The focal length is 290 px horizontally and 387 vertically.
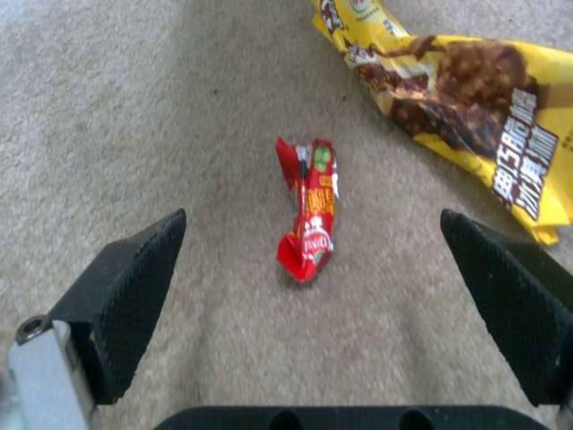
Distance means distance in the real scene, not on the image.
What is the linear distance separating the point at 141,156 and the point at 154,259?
5.64 inches

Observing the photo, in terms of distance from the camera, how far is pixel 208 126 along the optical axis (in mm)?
222

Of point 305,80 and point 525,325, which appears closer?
point 525,325

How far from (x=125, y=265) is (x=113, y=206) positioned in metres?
0.139

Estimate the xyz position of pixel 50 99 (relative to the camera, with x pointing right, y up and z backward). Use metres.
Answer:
(-0.199, 0.073, -0.241)

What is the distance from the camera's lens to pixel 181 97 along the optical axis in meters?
0.235

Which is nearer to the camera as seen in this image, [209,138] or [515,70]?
[515,70]

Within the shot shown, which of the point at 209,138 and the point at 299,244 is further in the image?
the point at 209,138

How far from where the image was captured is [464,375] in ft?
0.499

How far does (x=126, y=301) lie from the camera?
79 millimetres

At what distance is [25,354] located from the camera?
0.061 m

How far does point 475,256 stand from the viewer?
0.099 metres

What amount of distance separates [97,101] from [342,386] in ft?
0.810

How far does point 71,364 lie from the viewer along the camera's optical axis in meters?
0.064

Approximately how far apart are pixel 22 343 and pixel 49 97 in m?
0.248

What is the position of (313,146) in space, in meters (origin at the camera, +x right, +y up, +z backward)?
(0.016, 0.033, -0.189)

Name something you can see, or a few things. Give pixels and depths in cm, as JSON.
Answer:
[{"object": "small red wrapper", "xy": [308, 208], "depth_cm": 17.6}, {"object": "yellow snack wrapper", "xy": [465, 101], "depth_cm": 18.3}]

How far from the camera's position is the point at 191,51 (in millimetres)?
255
